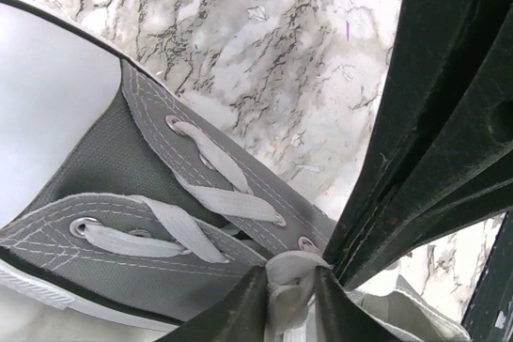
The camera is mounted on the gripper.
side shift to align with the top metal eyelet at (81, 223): 64 mm to the left.
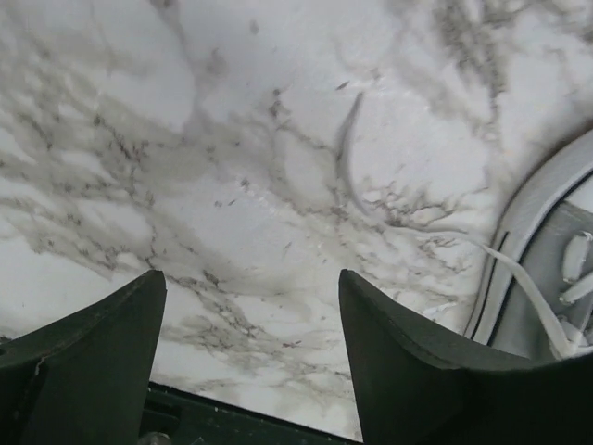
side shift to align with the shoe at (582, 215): 204 mm to the right.
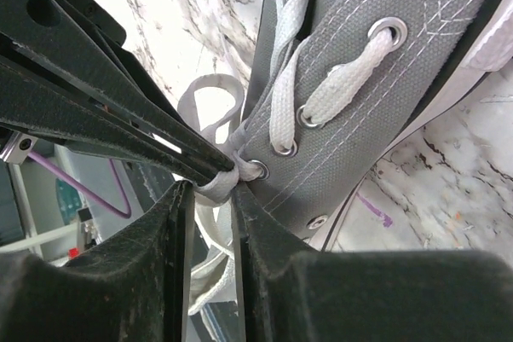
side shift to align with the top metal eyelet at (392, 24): 48 mm to the right.
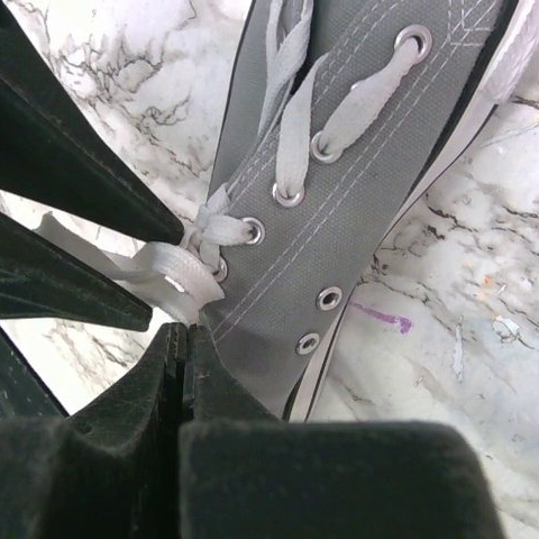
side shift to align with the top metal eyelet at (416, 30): 58 mm to the right.
